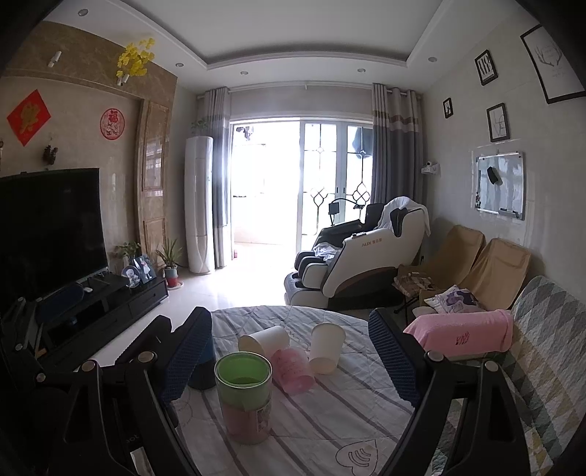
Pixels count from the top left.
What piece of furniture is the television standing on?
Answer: A low dark cabinet
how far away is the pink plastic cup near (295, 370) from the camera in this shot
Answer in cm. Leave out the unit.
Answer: 32
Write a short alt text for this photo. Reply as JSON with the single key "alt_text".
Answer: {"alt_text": "A robot gripper over a table with several plastic cups, in a living room with a massage chair and a bright glass door."}
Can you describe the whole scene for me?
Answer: The view looks past dark gripper fingers at a covered table holding several plastic cups, some upright and some on their sides. Behind it is a living room with a television on the left, a massage chair in front of a bright glass door, and seating along the right wall. Red decorations and framed pictures hang on the walls.
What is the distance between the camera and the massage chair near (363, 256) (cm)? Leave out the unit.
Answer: 176
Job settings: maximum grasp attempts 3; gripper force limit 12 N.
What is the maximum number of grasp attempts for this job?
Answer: 3 attempts
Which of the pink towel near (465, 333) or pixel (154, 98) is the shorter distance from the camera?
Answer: pink towel near (465, 333)
